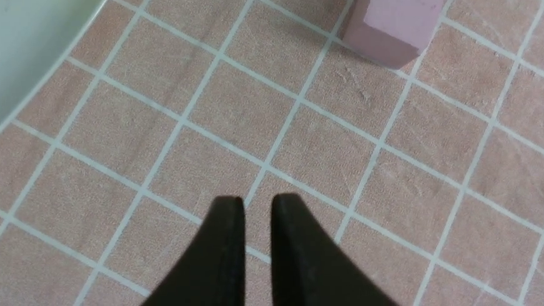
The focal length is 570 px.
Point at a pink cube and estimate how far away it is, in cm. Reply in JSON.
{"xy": [399, 2], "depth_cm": 28.3}
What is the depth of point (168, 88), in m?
0.297
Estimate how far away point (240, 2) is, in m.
0.312
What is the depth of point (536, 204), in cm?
30.2
